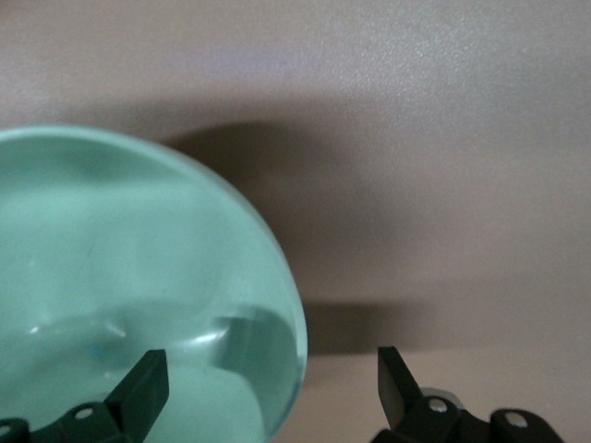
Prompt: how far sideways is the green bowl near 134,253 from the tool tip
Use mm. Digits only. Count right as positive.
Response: -62

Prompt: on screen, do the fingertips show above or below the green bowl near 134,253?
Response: below

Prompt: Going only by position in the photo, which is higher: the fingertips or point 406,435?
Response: the fingertips

